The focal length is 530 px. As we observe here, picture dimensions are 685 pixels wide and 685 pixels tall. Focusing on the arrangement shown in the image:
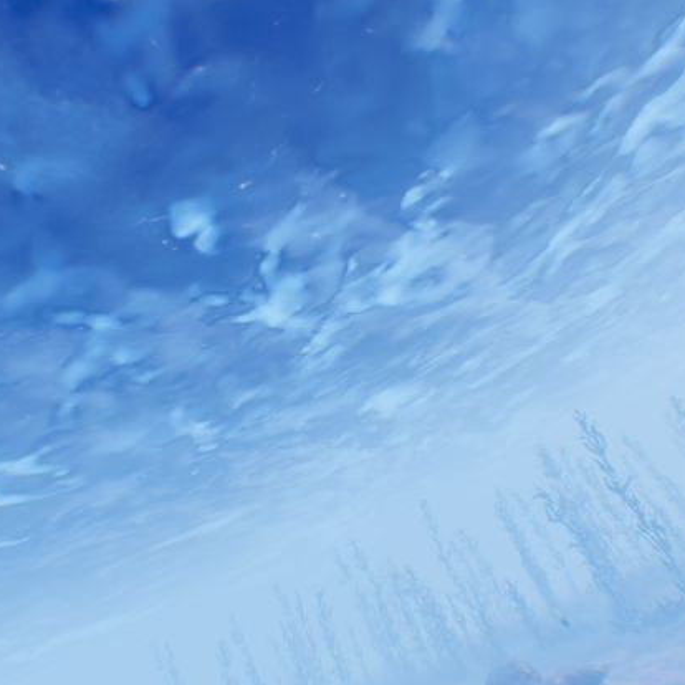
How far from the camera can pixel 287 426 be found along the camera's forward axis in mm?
23907

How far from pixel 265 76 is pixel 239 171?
198 centimetres

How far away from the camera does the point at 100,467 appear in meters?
19.1

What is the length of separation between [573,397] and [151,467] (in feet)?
135

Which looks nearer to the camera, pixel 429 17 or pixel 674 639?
pixel 429 17

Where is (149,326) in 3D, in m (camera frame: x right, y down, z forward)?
(-4.95, -0.41, 13.19)

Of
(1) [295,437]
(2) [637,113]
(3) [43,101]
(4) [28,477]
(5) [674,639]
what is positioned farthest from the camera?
(1) [295,437]

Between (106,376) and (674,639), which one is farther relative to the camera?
(674,639)

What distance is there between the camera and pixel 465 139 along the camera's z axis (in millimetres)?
12448

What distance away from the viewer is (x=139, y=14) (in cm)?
705

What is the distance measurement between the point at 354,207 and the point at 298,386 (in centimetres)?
950

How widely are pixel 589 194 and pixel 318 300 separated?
949 centimetres

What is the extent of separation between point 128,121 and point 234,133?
6.18 ft

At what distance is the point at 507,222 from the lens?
16684 millimetres

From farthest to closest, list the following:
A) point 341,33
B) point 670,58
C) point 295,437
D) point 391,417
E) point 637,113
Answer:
1. point 391,417
2. point 295,437
3. point 637,113
4. point 670,58
5. point 341,33

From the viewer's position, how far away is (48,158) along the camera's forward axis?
8.20 metres

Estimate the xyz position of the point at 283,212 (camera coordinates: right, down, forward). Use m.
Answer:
(-1.36, -2.94, 11.79)

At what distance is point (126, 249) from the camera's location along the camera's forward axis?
34.8ft

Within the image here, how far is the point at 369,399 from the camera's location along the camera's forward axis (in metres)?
25.7

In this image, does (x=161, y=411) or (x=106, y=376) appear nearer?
(x=106, y=376)

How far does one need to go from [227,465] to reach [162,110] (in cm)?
1946

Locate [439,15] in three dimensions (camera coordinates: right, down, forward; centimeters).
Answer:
(167, -574, 927)

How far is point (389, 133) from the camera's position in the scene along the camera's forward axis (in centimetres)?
1116
